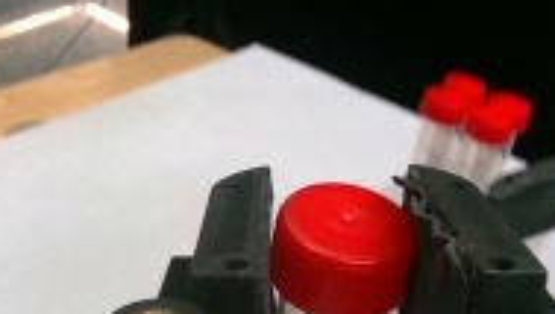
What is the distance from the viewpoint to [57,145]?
17.74 inches

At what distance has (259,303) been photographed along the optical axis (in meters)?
0.07

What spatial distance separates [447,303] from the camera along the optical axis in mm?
79

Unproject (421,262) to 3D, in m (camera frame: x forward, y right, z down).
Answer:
(0.089, 0.020, 0.015)

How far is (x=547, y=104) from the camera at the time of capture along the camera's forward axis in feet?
3.73

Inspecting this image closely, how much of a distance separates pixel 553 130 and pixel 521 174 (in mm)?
1018

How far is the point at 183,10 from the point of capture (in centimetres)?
158.9

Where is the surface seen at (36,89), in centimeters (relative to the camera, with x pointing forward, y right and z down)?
(55.3, -20.7, -5.7)

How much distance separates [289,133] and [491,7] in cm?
78.1

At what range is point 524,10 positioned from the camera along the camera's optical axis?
1.12 meters

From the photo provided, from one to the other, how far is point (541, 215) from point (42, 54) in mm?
1912

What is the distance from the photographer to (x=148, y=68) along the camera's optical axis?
618mm

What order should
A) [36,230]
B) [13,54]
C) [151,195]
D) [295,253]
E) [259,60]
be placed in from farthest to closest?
1. [13,54]
2. [259,60]
3. [151,195]
4. [36,230]
5. [295,253]

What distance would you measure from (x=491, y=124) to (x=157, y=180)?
23.0cm

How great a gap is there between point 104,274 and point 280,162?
0.552ft

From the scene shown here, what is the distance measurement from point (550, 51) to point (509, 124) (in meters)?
0.91

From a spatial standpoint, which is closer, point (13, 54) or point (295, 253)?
point (295, 253)

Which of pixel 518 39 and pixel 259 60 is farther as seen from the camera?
pixel 518 39

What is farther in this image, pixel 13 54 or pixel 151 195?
pixel 13 54

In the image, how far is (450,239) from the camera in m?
0.08

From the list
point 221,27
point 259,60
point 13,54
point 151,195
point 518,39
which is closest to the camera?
point 151,195

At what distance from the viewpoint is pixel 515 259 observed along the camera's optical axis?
0.246 ft

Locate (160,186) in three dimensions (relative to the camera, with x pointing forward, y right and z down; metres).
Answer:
(0.427, -0.078, 0.020)
